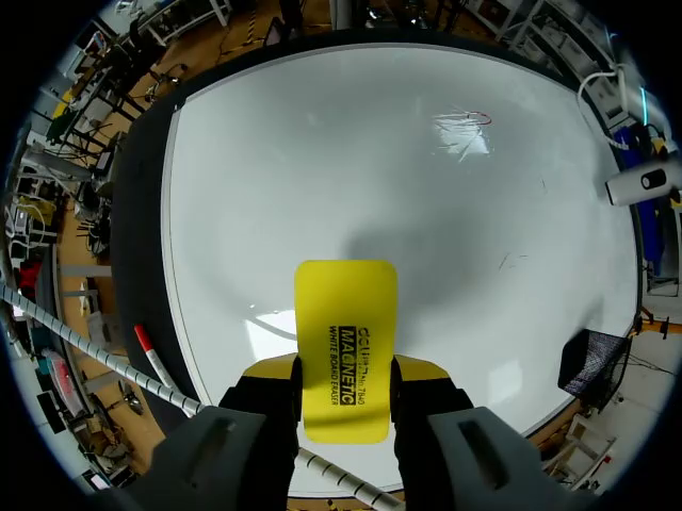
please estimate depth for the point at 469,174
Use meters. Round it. ~0.18 meters.
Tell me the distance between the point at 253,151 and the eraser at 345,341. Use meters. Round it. ~0.20 meters.
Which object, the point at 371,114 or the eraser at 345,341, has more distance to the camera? The point at 371,114.
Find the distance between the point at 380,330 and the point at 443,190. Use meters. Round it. ~0.15 meters.
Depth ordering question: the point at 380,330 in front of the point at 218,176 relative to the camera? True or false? True.
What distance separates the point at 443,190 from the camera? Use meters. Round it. ~0.18 meters.
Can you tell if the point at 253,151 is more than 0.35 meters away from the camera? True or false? False.
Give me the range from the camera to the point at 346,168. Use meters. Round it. ~0.19 meters.
